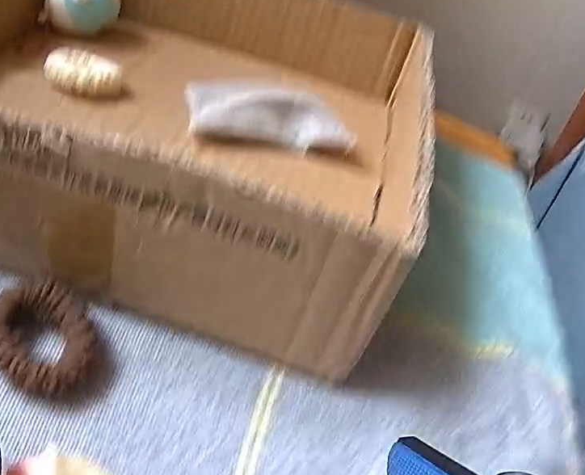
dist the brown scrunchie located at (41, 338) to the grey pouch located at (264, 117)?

16.2 cm

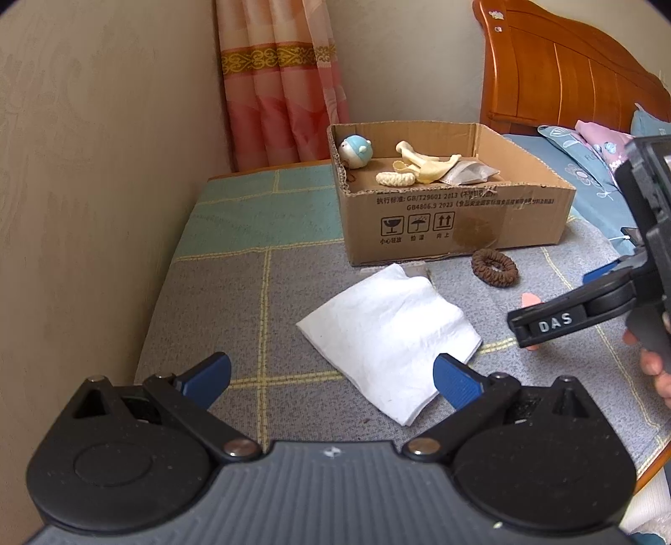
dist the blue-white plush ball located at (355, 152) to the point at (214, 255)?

22.9 cm

